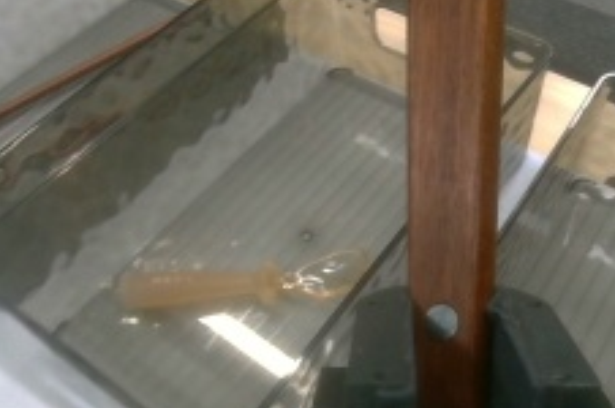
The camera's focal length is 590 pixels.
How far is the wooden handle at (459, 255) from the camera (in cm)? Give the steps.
Physical size ≈ 1.2 cm
Opposite edges: (409, 255), (493, 255)
Size in pixels = 493 - 409 = 84 px
Distance = focal length × physical size / size in pixels = 590 × 1.2 / 84 = 8.4 cm
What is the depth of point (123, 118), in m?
0.320
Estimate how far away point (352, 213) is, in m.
0.347
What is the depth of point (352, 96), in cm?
39.8
